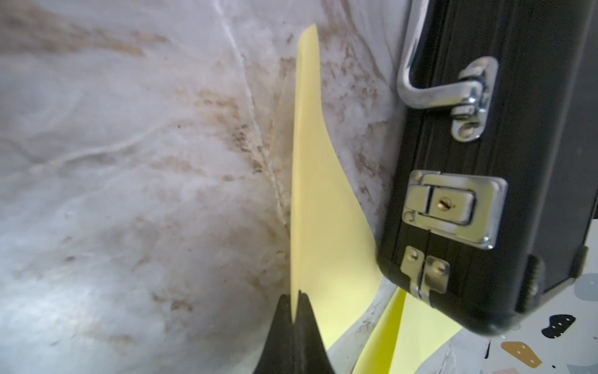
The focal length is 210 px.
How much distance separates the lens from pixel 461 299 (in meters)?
0.095

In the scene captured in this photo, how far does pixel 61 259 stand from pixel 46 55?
0.053m

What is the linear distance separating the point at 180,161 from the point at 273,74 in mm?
49

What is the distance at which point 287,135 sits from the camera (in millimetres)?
93

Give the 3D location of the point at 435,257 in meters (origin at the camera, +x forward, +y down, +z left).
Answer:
(0.104, 0.033, -0.070)

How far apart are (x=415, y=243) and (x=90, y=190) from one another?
0.139 metres

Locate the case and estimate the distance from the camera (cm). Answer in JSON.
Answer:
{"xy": [501, 162], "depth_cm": 8.8}

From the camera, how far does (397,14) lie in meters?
0.117

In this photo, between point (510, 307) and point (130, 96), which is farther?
point (510, 307)

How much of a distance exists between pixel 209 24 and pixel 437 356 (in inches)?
12.28

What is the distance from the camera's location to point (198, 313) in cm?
8.5

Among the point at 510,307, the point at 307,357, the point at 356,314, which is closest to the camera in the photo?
the point at 307,357

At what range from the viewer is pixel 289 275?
105mm

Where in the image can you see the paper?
(310, 194)

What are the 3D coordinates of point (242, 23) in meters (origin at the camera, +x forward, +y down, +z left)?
(0.078, -0.056, 0.019)

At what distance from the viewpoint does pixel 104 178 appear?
0.212ft

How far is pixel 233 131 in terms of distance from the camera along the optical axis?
0.268ft

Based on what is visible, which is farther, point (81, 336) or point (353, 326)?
point (353, 326)

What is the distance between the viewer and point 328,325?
12.0 cm
